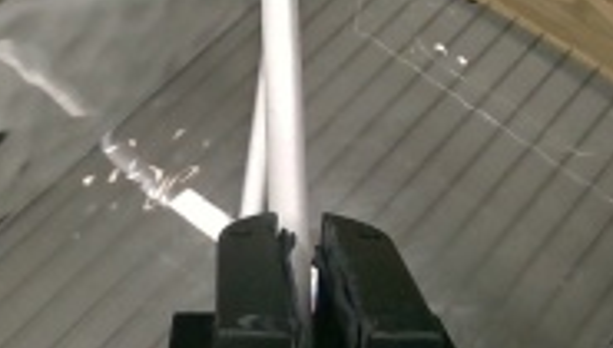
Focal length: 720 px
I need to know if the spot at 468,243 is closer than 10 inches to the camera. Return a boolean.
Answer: true
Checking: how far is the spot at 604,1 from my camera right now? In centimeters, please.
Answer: 23.5
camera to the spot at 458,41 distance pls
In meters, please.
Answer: 0.244
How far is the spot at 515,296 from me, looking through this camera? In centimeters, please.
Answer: 20.5
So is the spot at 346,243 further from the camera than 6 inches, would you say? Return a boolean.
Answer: false
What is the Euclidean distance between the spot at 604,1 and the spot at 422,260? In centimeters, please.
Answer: 10.0
